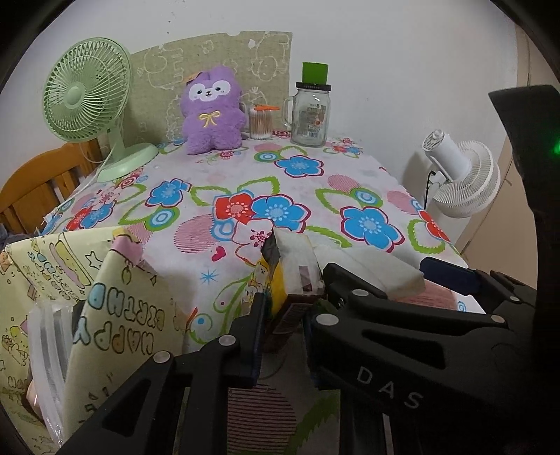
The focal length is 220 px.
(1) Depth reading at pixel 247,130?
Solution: roughly 18.5 inches
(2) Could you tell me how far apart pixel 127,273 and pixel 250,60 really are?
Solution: roughly 21.2 inches
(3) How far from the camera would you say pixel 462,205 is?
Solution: roughly 17.6 inches
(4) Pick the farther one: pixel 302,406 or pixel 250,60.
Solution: pixel 250,60
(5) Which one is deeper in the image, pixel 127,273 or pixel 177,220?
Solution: pixel 177,220
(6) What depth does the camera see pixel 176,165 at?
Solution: roughly 14.0 inches
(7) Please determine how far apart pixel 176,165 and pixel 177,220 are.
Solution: roughly 7.4 inches
